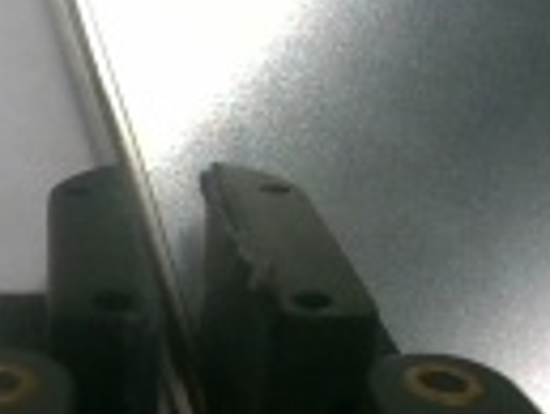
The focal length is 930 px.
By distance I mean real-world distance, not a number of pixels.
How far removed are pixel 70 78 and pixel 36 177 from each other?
13 millimetres

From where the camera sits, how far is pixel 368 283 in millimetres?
116

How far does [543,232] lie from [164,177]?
0.052 meters

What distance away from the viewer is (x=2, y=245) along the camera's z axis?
0.106 m

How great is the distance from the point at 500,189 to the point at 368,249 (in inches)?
0.81

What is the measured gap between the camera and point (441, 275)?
0.400ft

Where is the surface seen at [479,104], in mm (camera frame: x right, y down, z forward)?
(26, -13, 129)

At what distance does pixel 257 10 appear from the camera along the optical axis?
0.123 m

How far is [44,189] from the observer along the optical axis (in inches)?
4.29

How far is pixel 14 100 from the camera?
111 millimetres

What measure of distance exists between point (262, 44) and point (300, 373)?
5.5 centimetres

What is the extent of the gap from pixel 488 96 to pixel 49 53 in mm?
57

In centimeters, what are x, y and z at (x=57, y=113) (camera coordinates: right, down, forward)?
(-2.6, -1.1, 11.2)

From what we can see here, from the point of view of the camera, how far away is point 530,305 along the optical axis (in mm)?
125

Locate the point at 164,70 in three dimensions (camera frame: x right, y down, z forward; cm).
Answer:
(-1.4, -1.7, 11.7)

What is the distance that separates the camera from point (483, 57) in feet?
0.430

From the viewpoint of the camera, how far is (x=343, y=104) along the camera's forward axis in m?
0.124

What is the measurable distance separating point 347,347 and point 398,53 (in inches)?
2.31
